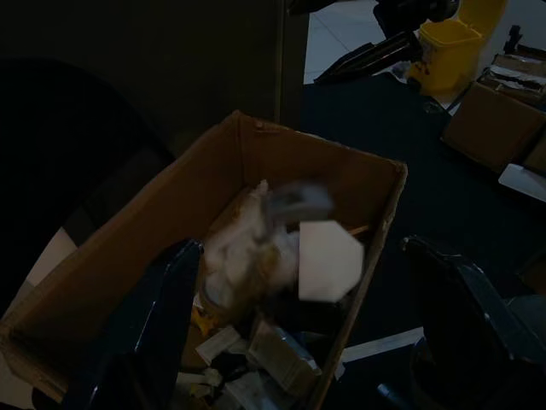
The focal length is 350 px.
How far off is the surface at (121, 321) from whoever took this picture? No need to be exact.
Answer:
7 centimetres
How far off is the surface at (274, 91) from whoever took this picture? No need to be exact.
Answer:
74 centimetres
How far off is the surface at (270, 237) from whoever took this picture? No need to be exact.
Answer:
45 centimetres
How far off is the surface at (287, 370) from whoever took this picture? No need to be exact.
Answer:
42 centimetres
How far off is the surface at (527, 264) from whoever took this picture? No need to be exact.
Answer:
99 centimetres
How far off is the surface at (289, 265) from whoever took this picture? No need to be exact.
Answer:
45 centimetres
